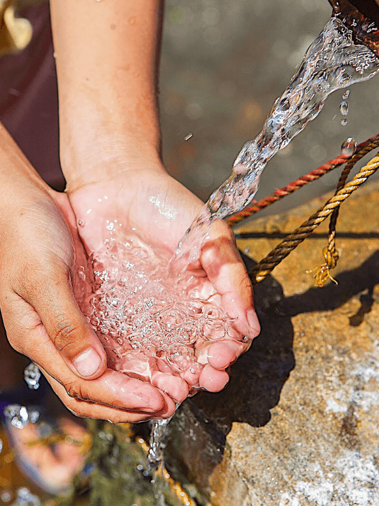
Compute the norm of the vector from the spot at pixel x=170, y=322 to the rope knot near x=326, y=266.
13.6 cm

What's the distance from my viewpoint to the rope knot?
61.0 cm

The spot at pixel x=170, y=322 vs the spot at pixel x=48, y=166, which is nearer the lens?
the spot at pixel x=170, y=322

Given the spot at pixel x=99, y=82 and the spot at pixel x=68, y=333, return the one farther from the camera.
the spot at pixel x=99, y=82

